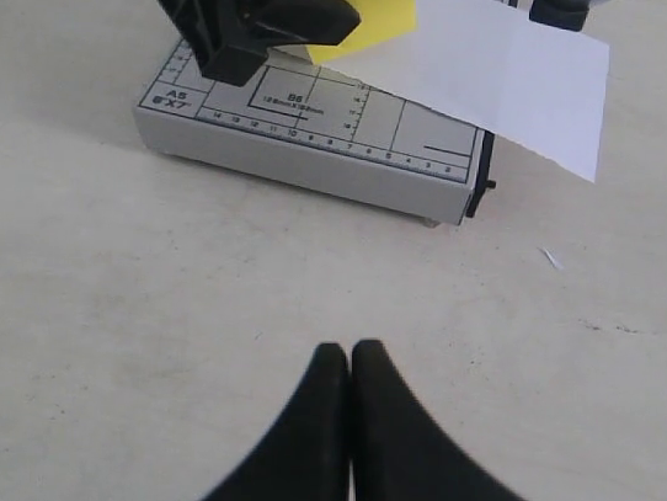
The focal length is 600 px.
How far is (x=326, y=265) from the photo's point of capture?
0.314m

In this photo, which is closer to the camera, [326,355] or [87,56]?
[326,355]

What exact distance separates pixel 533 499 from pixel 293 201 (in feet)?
0.606

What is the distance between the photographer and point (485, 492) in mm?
69

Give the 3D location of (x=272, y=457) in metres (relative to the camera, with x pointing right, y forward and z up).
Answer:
(-0.008, 0.079, -0.026)

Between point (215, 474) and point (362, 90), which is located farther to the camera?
point (362, 90)

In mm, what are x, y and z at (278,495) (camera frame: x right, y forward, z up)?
(-6, 70, -27)

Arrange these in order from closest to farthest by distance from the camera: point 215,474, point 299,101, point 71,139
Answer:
point 215,474, point 299,101, point 71,139

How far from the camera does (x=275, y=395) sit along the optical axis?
0.907ft

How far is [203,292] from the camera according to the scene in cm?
30.4

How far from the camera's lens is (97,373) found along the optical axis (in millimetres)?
280

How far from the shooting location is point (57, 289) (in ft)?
0.993

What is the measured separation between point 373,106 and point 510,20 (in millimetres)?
114

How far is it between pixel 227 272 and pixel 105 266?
0.061 meters

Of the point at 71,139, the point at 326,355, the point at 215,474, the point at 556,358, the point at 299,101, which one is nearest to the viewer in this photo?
the point at 326,355

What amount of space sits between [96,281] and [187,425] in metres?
0.089

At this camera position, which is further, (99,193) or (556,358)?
(99,193)

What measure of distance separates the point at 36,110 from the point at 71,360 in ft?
0.552

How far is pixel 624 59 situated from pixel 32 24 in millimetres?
401

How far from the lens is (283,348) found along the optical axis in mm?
288

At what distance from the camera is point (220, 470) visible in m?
0.259

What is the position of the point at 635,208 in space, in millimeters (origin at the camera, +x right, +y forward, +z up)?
(169, 337, 24)

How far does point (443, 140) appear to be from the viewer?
12.19 inches
